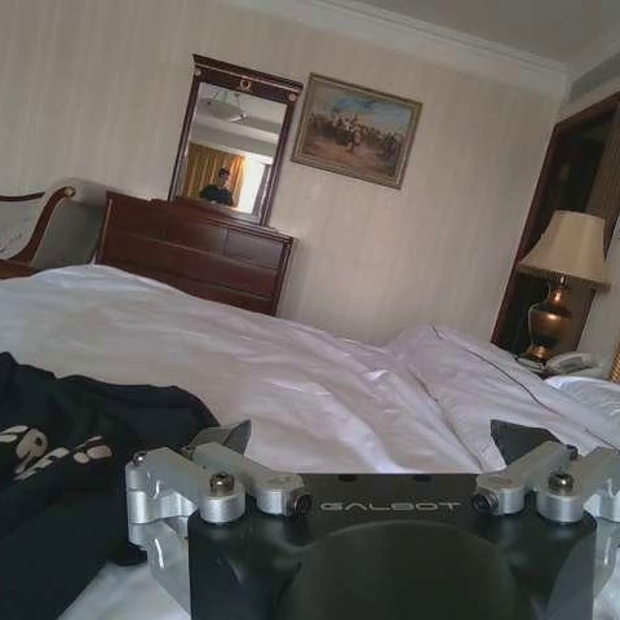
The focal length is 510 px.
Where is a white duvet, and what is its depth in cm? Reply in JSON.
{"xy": [332, 406], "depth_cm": 88.5}
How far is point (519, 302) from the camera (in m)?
3.599
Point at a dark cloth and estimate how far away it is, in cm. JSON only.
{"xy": [36, 444], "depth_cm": 53.0}
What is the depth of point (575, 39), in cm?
314.0
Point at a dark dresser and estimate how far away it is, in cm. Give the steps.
Location: (215, 257)
Opposite edges: (104, 227), (284, 272)
Apparent span = √((284 − 104)² + (272 − 227)²) = 186 px
Real span ≈ 113.2 cm
Depth = focal length × real span / apparent span = 510 × 113.2 / 186 = 310.4 cm
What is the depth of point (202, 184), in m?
3.507
